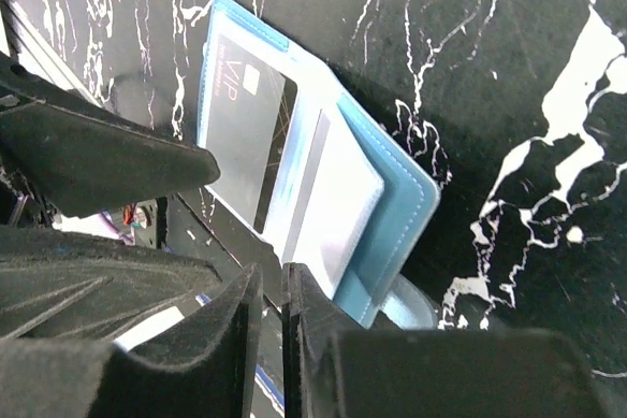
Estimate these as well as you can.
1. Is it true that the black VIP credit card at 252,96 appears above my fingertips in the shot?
yes
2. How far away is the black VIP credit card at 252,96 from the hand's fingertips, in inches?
about 3.4 inches
